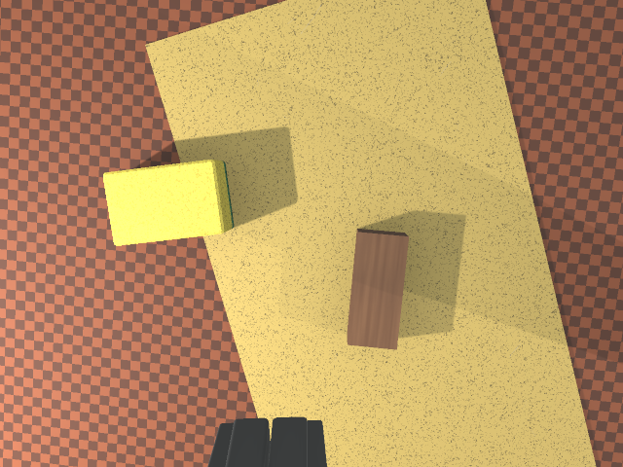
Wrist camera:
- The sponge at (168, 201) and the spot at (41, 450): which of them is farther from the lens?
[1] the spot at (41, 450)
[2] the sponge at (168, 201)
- [1] the spot at (41, 450)
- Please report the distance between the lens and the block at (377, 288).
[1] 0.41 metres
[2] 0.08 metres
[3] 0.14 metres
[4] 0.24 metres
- [1] 0.41 metres
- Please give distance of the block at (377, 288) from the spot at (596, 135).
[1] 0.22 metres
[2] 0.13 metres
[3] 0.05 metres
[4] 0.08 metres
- [1] 0.22 metres
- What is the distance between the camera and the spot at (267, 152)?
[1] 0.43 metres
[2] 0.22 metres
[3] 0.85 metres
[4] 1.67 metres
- [1] 0.43 metres
